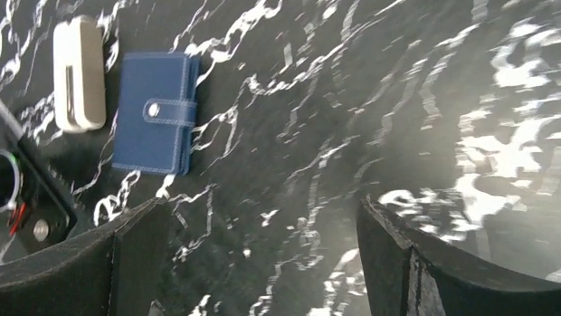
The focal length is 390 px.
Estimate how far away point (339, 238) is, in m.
0.28
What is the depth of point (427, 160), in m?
0.27
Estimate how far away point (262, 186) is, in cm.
31.2
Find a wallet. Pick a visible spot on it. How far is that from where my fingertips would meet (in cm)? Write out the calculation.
Where the fingertips would meet: pixel (260, 207), depth ≈ 14.9 cm
Wallet: pixel (159, 74), depth ≈ 33.3 cm
Ahead = object depth − fingertip depth = 33.3 − 14.9 = 18.4 cm
Right of the fingertips ≈ -9.5 cm
Down from the fingertips ≈ -9.1 cm
Straight-line distance = √(ahead² + right² + down²) = √(18.4² + (-9.5)² + (-9.1)²) = 22.6 cm
